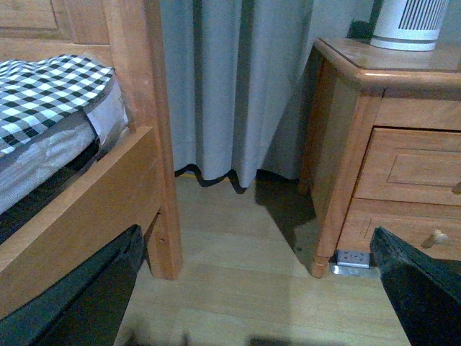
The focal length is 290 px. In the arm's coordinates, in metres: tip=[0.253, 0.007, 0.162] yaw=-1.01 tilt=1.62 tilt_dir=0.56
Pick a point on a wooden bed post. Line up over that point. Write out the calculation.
Wooden bed post: pixel (155, 130)
Going straight down, the gripper lands: below the picture
Error right in the picture ≈ -0.127 m
Error up in the picture ≈ 0.376 m
Picture right, in the arm's axes = (cos(yaw), sin(yaw)) = (cos(-1.01), sin(-1.01)) = (0.532, -0.847)
Picture up, in the arm's axes = (-sin(yaw), cos(yaw)) = (0.847, 0.532)
Move = error right × picture right + error up × picture up = -0.127 × (0.532, -0.847) + 0.376 × (0.847, 0.532) = (0.251, 0.308) m
New position = tip + move = (0.253, 0.007) + (0.251, 0.308) = (0.504, 0.315) m
Length of the move = √(0.251² + 0.308²) = 0.397 m
Lined up already (within 0.02 m)? 0.397 ≥ 0.02, so no
